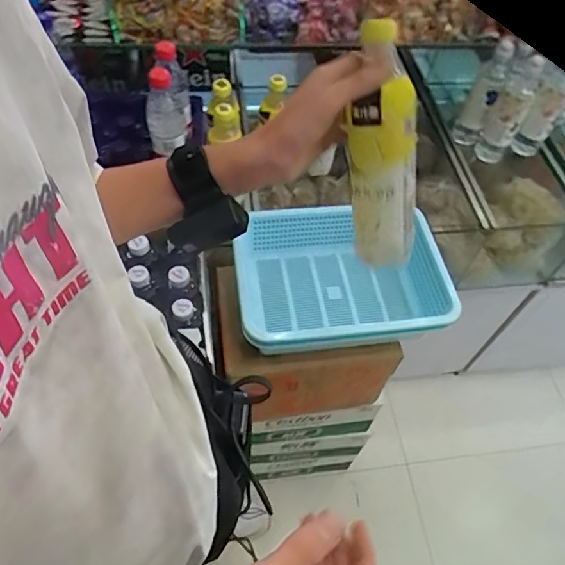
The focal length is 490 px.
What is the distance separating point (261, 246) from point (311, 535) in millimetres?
682

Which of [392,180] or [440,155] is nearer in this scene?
[392,180]

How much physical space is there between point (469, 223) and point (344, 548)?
0.945m

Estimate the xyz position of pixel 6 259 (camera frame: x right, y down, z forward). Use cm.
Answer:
(-14.0, -1.2, 24.8)

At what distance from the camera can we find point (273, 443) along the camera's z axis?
1173mm

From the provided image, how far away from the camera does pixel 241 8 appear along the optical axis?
968mm

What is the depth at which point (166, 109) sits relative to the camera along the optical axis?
2.651 feet

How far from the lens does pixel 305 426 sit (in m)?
1.083

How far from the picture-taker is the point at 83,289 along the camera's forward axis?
0.961 ft

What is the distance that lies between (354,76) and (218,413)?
36.7cm

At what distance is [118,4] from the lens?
900 millimetres

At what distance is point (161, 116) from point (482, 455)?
1470 mm

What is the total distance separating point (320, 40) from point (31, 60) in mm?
880

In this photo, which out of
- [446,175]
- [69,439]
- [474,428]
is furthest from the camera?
[474,428]

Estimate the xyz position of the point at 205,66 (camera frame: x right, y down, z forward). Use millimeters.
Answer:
(-186, -526, 1187)

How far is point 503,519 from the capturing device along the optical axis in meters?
1.670

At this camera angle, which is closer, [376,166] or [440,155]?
[376,166]

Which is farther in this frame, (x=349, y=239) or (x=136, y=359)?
(x=349, y=239)

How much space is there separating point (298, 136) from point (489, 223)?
0.746 metres

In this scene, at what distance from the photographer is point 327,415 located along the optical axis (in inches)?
41.65

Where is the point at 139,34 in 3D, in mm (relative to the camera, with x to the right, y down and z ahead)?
(-277, -482, 949)

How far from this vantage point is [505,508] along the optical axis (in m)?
1.652

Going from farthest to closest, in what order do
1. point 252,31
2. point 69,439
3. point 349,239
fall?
1. point 252,31
2. point 349,239
3. point 69,439
